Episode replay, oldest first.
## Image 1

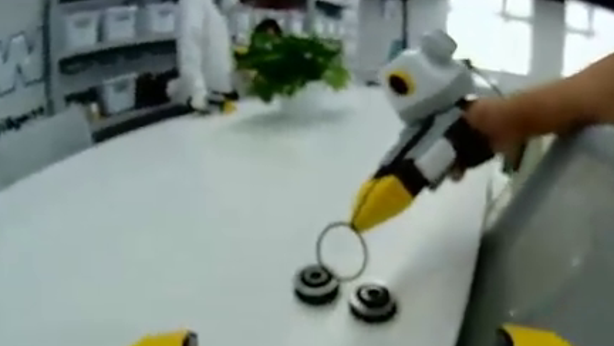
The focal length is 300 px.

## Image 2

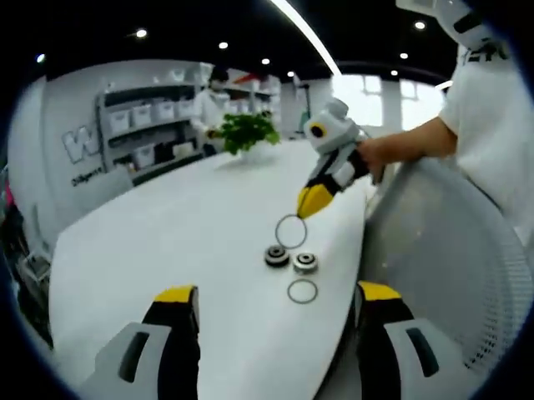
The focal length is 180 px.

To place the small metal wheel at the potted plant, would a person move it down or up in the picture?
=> up
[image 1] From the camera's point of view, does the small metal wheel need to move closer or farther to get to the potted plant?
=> farther
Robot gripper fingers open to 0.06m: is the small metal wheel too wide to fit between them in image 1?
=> no
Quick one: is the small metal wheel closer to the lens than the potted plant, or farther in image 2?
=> closer
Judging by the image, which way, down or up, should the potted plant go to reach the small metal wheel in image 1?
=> down
